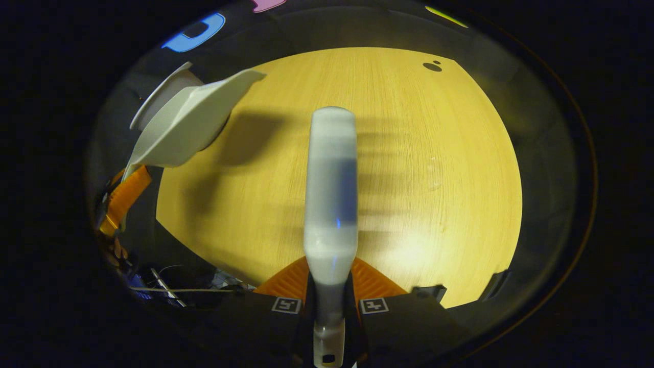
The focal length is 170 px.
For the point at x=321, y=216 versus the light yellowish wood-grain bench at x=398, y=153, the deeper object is the light yellowish wood-grain bench at x=398, y=153.
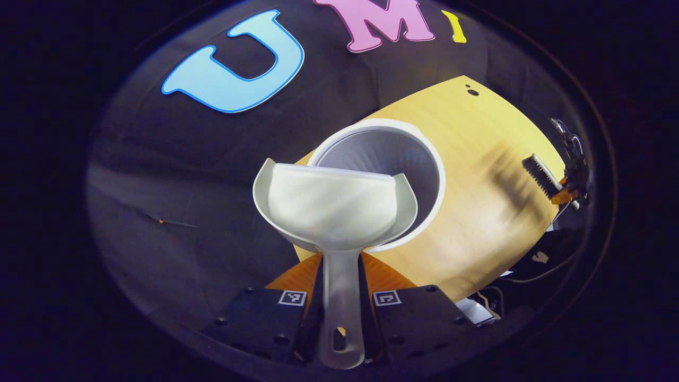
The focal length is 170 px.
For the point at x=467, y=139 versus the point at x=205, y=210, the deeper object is the point at x=205, y=210.
